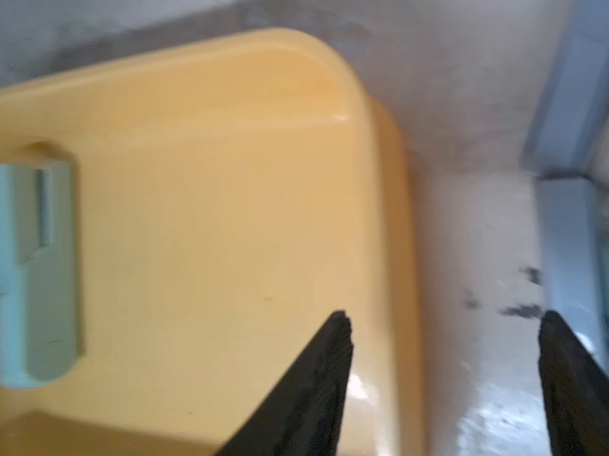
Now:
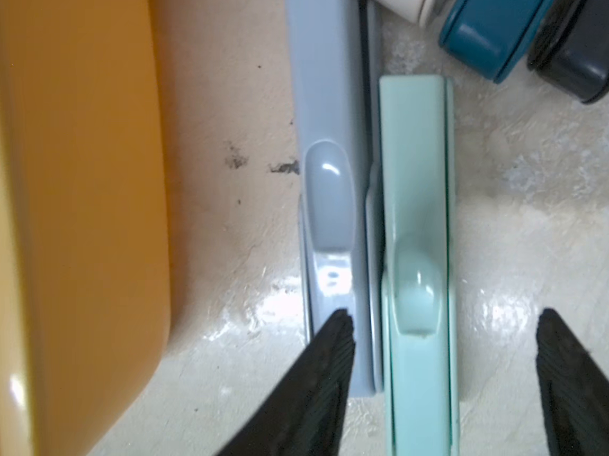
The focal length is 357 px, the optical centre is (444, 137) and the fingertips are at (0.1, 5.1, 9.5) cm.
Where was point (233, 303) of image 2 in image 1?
[469, 432]
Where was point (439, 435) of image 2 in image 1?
out of view
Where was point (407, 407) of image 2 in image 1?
out of view
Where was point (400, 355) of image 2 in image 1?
out of view
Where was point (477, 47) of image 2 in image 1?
out of view
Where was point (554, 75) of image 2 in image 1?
out of view
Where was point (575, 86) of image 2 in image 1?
out of view
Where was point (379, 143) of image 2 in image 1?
out of view
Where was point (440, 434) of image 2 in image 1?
out of view
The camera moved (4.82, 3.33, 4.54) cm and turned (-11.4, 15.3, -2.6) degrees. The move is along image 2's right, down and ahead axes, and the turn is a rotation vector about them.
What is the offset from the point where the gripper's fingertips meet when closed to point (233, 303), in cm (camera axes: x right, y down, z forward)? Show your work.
Match in image 1: (469, 432)
Lens distortion: small
Without the rotation = (469, 432) rotated by (11.4, -15.3, 2.6) degrees = (365, 331)
Shift in x = 365 - 233 = 132 px
Pixels from centre = 365 - 444 = -79 px
Depth = (focal length * move right - pixels from centre * move ahead) / shift = (357 * 4.82 - (-79) * 4.54) / 132 = (1720.74 - (-358.66)) / 132 = 2079.4 / 132 = 15.8 cm
Right of the camera: about -9.4 cm
Down from the camera: about 6.9 cm
From the fingertips = (right, down, depth) - fingertips = (-9.4, 6.9, 15.8) - (0.1, 5.1, 9.5) = (-9.5, 1.8, 6.3) cm
Between the fingers? no
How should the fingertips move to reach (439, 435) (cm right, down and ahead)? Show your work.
Match in image 1: out of view, so can't triangulate
Estimated depth: about 12.8 cm
Right of the camera: about -0.2 cm
Down from the camera: about 10.0 cm
From the fingertips = (right, down, depth) - fingertips = (-0.2, 10.0, 12.8) - (0.1, 5.1, 9.5) = (-0.3, 4.9, 3.3) cm
Between the fingers? no
